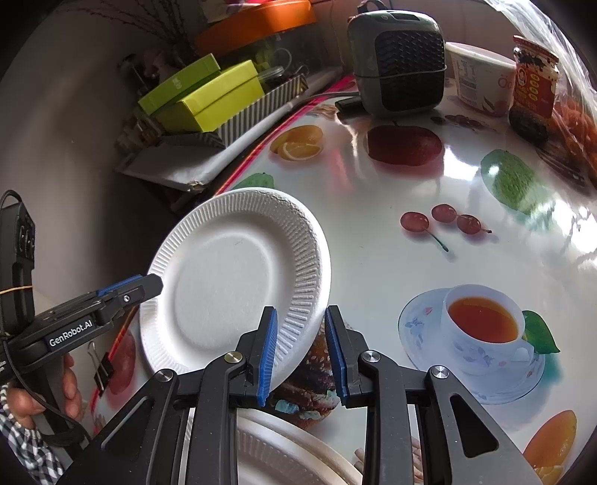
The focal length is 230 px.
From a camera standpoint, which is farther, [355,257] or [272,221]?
[272,221]

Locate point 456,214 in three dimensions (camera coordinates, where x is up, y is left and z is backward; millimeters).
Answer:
(28, -116, -137)

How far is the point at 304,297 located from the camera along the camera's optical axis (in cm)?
12.9

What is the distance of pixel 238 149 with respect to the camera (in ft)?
1.074

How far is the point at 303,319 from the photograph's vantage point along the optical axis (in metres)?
0.121

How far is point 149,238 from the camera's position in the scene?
87.1 centimetres

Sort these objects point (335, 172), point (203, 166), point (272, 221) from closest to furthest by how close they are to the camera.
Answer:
1. point (272, 221)
2. point (335, 172)
3. point (203, 166)

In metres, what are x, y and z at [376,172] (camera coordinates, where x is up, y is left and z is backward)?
(0.070, -0.068, -0.183)

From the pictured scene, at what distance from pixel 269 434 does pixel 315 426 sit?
26 mm

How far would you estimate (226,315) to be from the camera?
0.151 meters

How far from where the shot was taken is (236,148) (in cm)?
32.4

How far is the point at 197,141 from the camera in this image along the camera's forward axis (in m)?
0.355

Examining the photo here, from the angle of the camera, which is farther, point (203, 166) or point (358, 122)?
point (203, 166)

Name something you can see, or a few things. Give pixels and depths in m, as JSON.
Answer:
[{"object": "glossy fruit-printed tablecloth", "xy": [392, 239], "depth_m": 0.146}, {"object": "white ribbed paper plate", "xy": [239, 276], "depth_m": 0.163}]

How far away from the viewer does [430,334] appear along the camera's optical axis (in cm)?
10.7

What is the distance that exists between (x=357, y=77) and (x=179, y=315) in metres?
0.289

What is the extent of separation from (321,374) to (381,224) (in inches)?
4.23

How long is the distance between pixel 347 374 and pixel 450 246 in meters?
0.112
